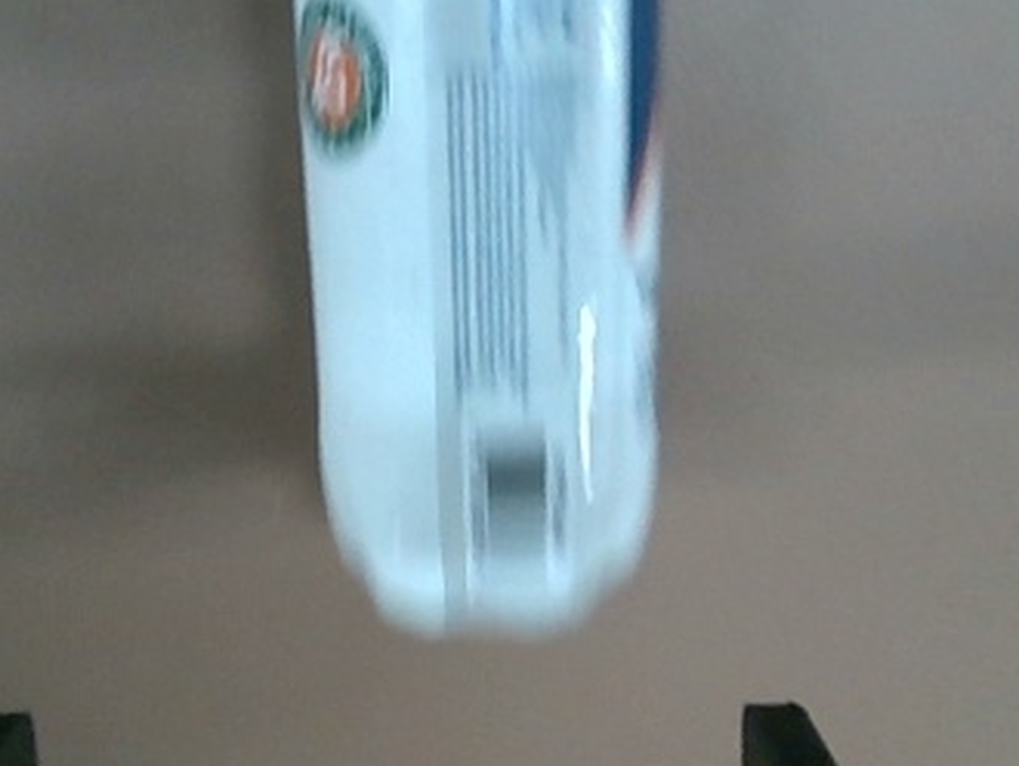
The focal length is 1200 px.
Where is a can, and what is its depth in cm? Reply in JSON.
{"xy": [470, 103], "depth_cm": 21.4}
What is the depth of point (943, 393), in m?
0.316
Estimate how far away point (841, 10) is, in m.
0.286
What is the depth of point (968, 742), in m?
0.350
